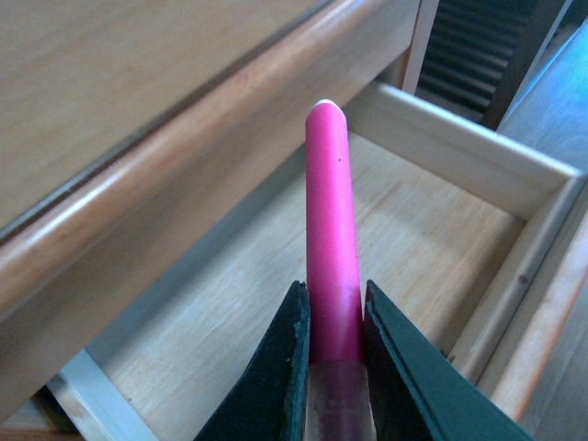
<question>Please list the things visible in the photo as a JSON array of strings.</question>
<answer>["pink pen-like object", "black gripper fingers", "open wooden drawer", "wooden furniture top"]</answer>
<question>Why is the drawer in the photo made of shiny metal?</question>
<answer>The drawer is not made of shiny metal; it appears to be made of wood.</answer>
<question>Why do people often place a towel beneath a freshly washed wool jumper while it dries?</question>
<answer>The towel absorbs excess water while the jumper lies flat, which helps it to keep its shape.</answer>
<question>Identify whichever of the point at [367, 54] and the point at [31, 228] lies farther from the camera.</question>
<answer>The point at [367, 54].</answer>
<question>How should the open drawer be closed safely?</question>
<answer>The gripper should first be moved clear of the drawer, which should then be pushed gently and evenly from its front.</answer>
